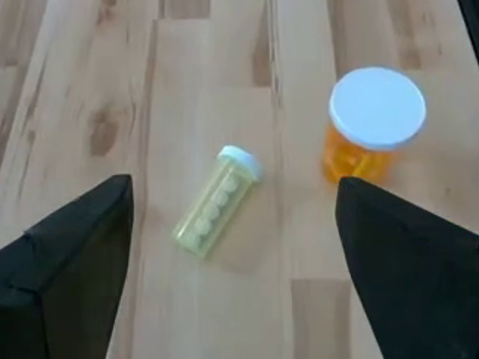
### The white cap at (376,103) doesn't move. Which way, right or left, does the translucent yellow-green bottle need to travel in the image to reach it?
Right.

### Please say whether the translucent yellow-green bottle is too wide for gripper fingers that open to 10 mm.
Yes.

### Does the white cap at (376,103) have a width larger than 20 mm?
Yes.

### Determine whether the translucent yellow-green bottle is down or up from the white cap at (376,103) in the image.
Down.

